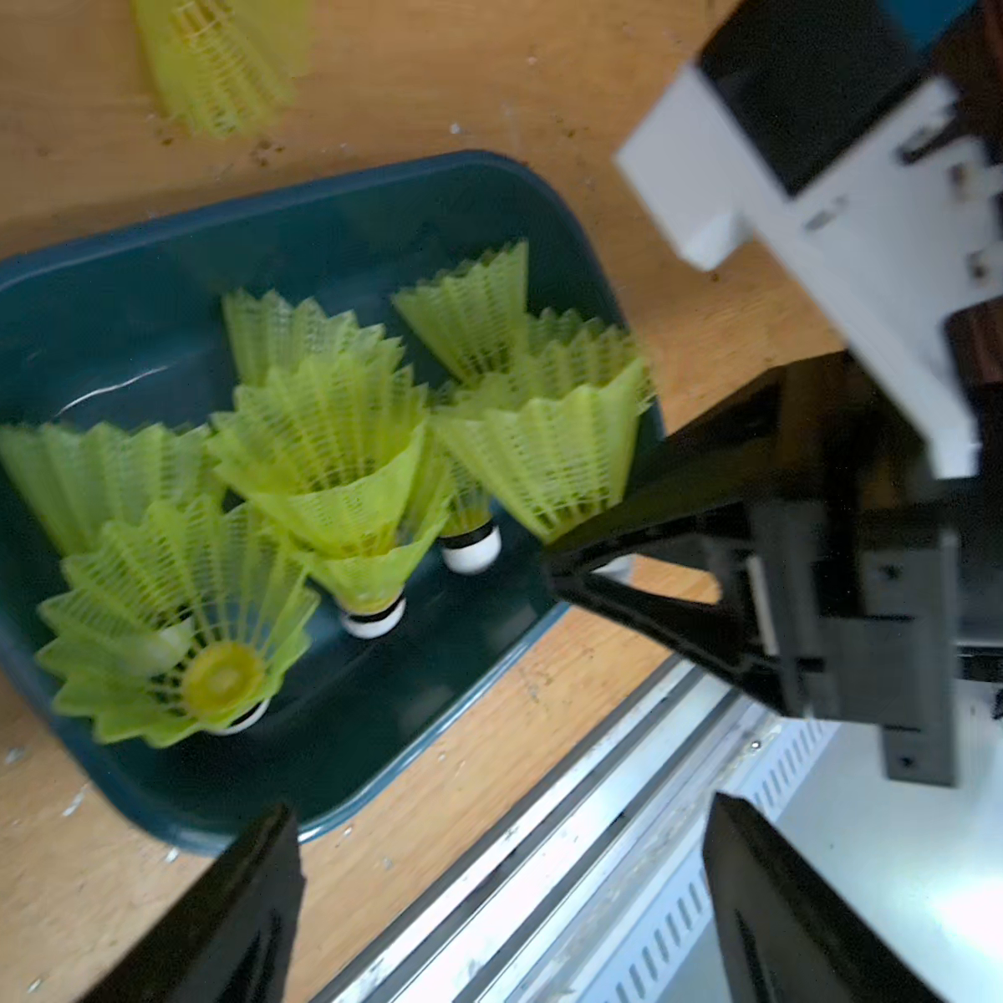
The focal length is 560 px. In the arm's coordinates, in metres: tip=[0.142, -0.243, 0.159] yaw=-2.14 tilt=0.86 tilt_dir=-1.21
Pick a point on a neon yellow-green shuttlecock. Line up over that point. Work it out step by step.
Neon yellow-green shuttlecock: pixel (183, 611)
Going straight down, the gripper lands at: (269, 710)
Gap right in the image ≈ -0.035 m
Gap up in the image ≈ 0.033 m
Image right, in the arm's axes = (cos(yaw), sin(yaw)) = (cos(-2.14), sin(-2.14)) = (-0.539, -0.842)
Image up, in the arm's axes = (-sin(yaw), cos(yaw)) = (0.842, -0.539)
Move = gap right · image right + gap up · image up = -0.035 · (-0.539, -0.842) + 0.033 · (0.842, -0.539) = (0.047, 0.012) m
Goal = tip + move = (0.142, -0.243) + (0.047, 0.012) = (0.189, -0.231) m
Distance to move = √(0.047² + 0.012²) = 0.049 m
Lined up already (within 0.02 m)? 0.049 ≥ 0.02, so no
